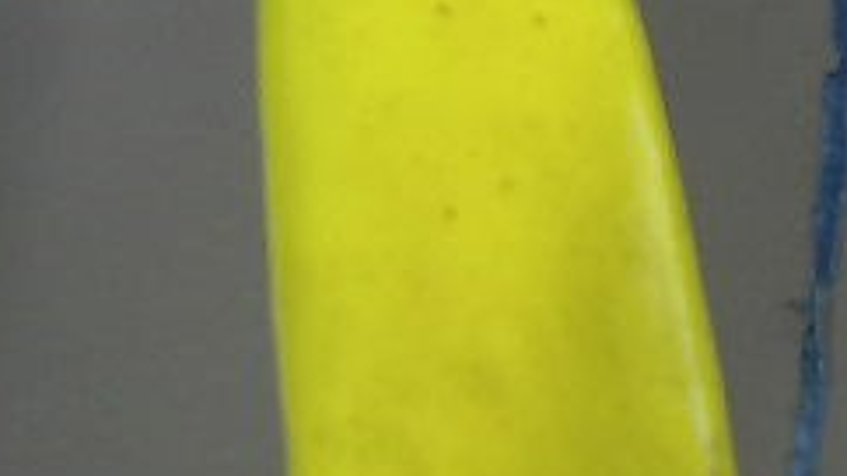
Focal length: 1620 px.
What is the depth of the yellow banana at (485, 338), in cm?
12.5
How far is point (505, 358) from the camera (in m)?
0.119
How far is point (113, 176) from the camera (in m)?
0.558
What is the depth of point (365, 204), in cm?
12.4
